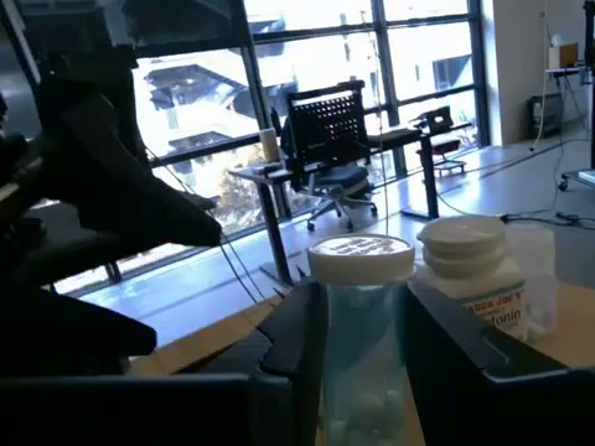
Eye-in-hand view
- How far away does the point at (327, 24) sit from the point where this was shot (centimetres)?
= 386.0
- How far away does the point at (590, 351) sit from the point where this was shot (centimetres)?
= 20.6
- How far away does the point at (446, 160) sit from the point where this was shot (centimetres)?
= 436.4
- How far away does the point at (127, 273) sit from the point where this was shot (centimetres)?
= 349.8
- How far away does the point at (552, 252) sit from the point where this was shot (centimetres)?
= 21.5
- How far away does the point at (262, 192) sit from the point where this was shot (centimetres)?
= 243.5
